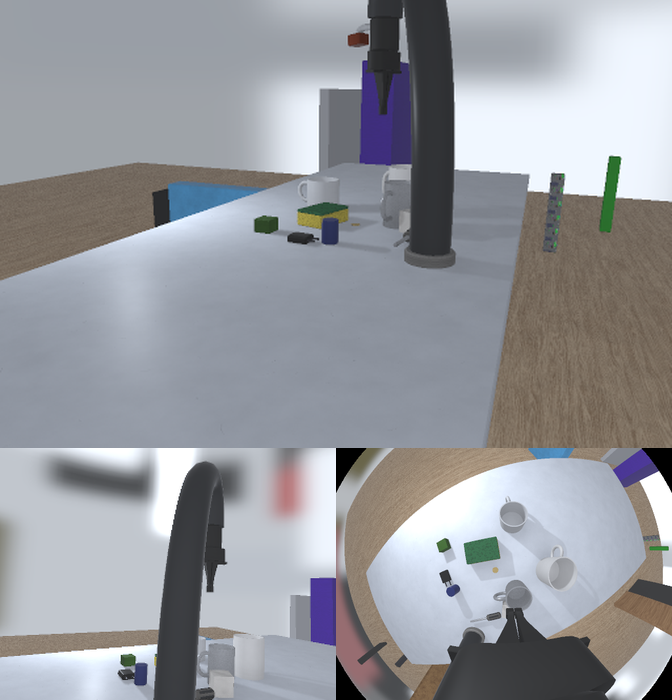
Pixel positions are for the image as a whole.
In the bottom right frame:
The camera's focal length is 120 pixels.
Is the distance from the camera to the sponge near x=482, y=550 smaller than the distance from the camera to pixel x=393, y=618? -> Yes.
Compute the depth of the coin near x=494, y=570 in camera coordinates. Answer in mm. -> 381
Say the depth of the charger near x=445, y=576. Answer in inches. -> 14.7
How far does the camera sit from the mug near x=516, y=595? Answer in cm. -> 38.9
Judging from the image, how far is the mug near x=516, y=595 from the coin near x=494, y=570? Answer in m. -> 0.110
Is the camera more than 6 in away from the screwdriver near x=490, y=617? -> Yes.
